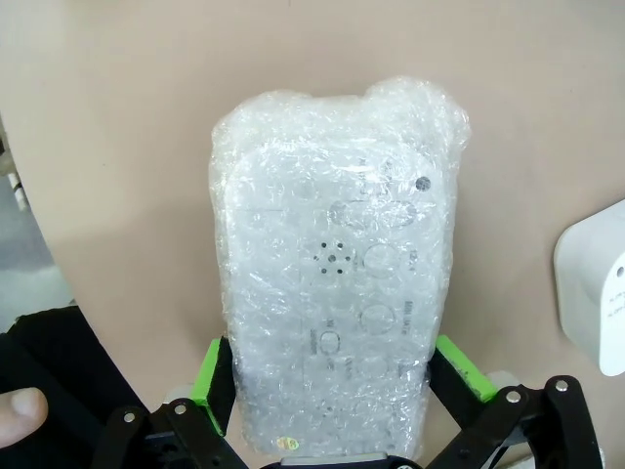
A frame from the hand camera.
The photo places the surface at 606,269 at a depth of 10.6 cm.
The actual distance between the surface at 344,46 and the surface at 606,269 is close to 14.5 cm.
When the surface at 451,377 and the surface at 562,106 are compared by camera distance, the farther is the surface at 562,106.
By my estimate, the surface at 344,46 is 13.8 cm from the camera.
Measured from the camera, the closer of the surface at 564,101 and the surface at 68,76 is the surface at 564,101.
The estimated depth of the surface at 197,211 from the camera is 16.7 cm.
